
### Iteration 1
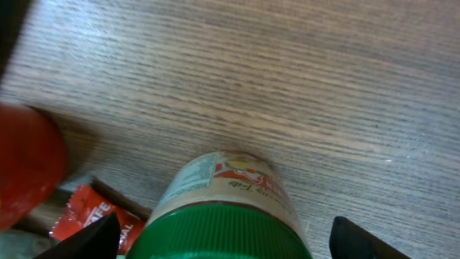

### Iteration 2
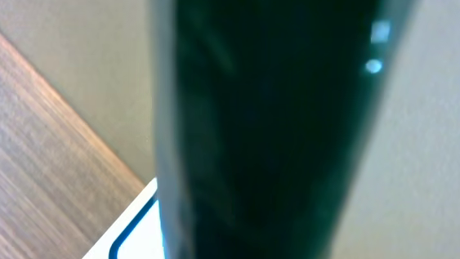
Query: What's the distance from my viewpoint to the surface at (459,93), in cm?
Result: 20.1 cm
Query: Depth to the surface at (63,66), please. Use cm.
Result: 30.8 cm
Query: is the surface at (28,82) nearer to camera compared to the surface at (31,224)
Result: no
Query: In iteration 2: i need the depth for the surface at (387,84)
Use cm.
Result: 21.5 cm
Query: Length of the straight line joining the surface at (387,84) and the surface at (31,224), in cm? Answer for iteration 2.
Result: 31.3 cm
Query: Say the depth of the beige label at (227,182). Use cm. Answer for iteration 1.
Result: 9.6 cm
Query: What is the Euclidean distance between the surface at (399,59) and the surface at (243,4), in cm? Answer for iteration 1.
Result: 8.0 cm
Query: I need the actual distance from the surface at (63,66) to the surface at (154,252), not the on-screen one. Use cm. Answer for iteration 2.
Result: 24.6 cm
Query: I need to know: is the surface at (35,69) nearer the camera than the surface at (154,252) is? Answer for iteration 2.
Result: no
